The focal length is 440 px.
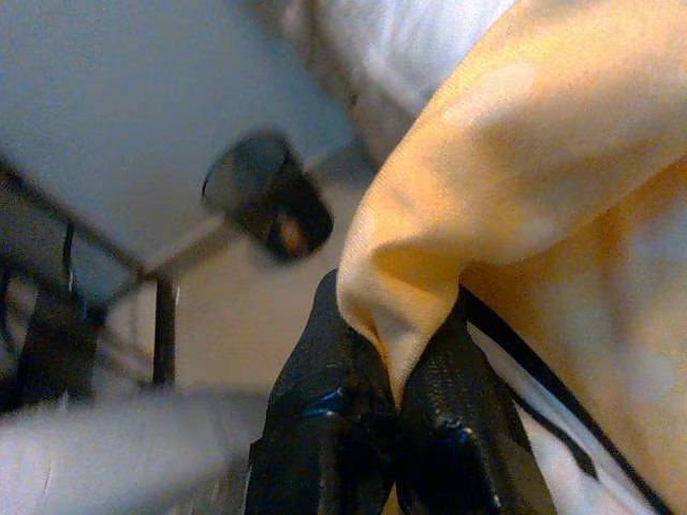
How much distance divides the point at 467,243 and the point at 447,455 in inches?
1.12

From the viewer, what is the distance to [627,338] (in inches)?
3.54

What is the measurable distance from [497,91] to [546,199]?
0.016 metres

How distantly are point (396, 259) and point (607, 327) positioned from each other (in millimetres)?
58

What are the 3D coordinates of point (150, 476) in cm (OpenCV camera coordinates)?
(-10.8, 12.6, 24.7)

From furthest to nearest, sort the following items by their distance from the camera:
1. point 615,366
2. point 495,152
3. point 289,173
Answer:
point 289,173 > point 615,366 > point 495,152

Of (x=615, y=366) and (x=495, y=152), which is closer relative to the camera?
(x=495, y=152)

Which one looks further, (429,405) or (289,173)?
(289,173)

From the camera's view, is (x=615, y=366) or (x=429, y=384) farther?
(x=615, y=366)

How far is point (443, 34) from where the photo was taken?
334mm

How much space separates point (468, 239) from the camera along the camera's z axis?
0.060m

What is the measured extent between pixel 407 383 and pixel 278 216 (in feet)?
2.918

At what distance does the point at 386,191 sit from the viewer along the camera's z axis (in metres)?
0.061

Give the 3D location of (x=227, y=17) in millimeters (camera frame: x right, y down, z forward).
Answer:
(-224, -472, 854)

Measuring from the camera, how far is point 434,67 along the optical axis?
33.5cm

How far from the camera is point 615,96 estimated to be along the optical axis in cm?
5.5

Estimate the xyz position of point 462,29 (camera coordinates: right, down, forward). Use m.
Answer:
(0.091, -0.169, 0.320)

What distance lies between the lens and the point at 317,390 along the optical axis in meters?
0.059

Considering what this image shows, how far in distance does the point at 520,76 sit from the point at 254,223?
907mm

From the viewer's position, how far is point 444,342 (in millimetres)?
63

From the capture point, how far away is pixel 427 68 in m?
0.343

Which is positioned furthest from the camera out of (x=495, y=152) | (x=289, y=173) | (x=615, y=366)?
(x=289, y=173)

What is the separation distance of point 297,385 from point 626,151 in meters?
0.055
